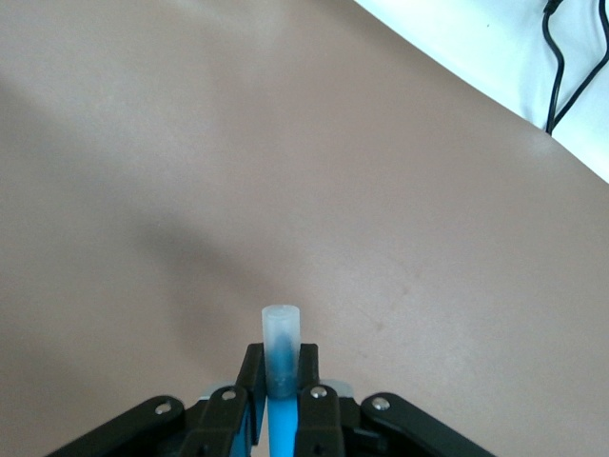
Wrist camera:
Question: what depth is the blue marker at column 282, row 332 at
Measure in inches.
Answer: 5.8 inches.

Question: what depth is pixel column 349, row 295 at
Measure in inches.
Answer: 15.2 inches.

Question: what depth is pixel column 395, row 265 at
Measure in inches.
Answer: 15.4 inches.

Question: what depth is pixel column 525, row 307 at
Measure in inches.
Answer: 15.2 inches.

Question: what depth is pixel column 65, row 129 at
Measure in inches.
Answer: 15.7 inches.

